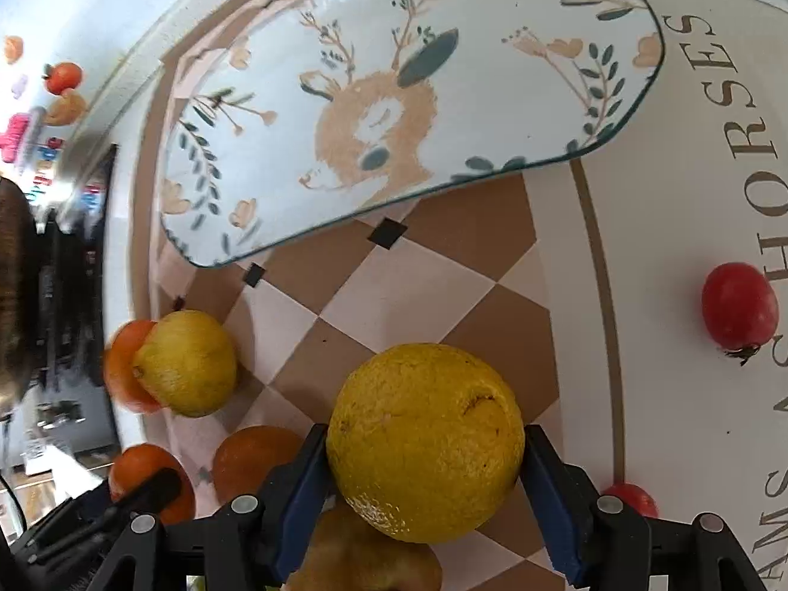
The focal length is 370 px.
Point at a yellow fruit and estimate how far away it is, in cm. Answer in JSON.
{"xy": [426, 430], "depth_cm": 9.0}
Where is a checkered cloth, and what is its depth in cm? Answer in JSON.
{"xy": [439, 268], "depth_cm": 14.9}
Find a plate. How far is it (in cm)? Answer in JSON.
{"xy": [476, 55], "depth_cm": 13.0}
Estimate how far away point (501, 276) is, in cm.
14.0
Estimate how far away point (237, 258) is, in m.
0.152
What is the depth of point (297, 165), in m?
0.164
